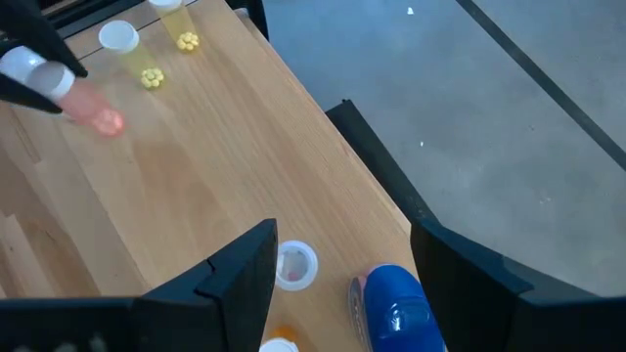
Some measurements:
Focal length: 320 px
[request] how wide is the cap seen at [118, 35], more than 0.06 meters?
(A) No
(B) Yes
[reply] A
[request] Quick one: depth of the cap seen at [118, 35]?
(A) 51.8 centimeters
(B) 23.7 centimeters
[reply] B
